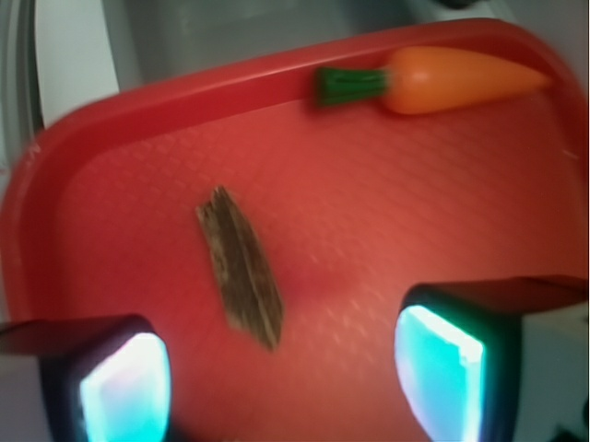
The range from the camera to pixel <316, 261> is 13.5 cm.
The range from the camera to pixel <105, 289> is 13.1 cm.
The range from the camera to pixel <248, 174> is 14.1 cm.
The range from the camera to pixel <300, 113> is 14.6 cm.
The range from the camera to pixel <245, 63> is 13.5 cm.
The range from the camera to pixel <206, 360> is 12.7 cm.
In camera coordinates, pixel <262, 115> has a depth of 14.5 cm.
